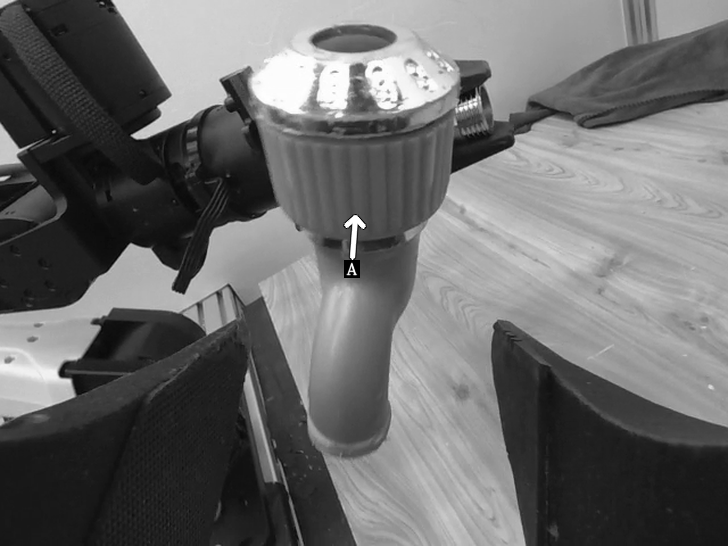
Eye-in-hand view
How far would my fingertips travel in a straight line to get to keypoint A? It's 2.6 inches.
